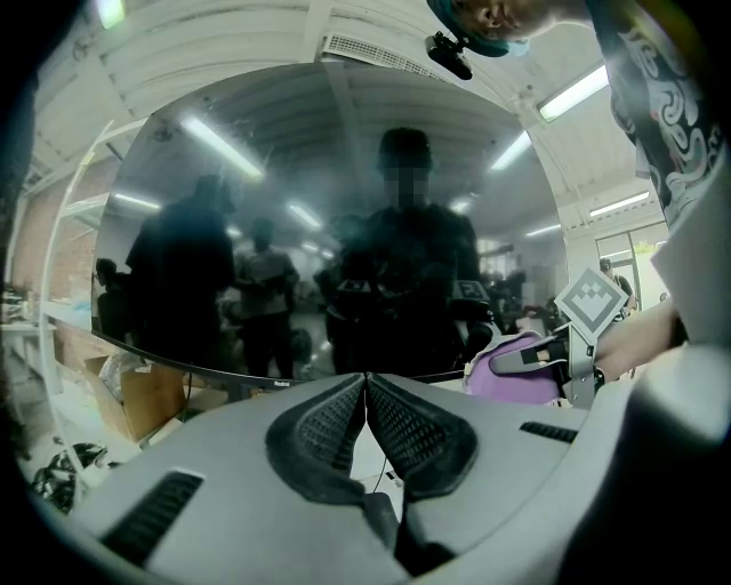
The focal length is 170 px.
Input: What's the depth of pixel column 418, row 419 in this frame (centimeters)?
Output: About 6.4cm.
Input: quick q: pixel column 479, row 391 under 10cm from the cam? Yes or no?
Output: No.
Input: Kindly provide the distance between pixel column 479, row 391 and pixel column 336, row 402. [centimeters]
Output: About 26.6cm.
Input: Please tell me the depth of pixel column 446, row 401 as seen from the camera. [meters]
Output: About 0.064m.
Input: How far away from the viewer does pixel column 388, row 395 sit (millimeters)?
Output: About 84mm.
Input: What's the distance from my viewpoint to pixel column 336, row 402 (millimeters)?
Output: About 79mm.
